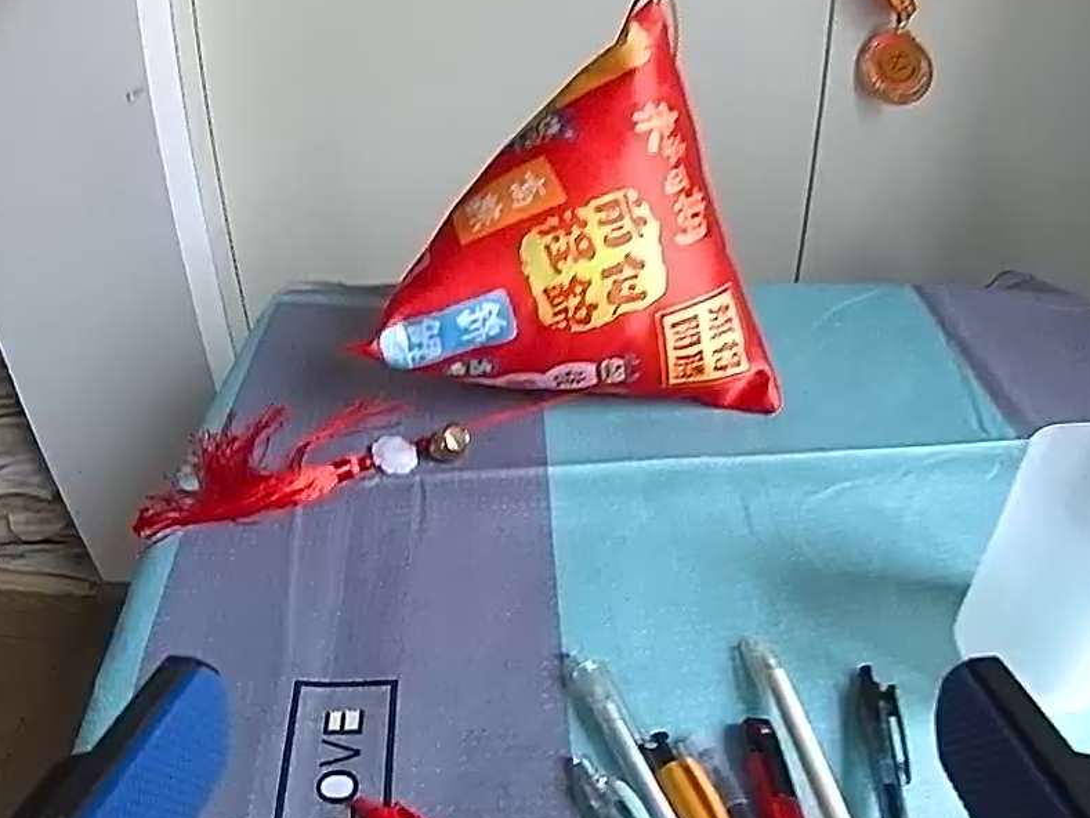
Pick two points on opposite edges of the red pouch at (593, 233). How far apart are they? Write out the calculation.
Real span ~ 14.8 cm
Edges: (396, 289), (711, 200)
Span in the image = sqrt((711 - 396)**2 + (289 - 200)**2) = 327 px
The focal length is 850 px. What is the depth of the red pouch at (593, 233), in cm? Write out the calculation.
Distance = focal length * real span / span in the image = 850 * 14.8 / 327 = 38.5 cm
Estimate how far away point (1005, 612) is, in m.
0.272
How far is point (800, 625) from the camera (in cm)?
32.2
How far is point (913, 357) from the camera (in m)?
0.474
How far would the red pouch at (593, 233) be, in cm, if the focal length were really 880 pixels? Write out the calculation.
Distance = focal length * real span / span in the image = 880 * 14.8 / 327 = 39.8 cm
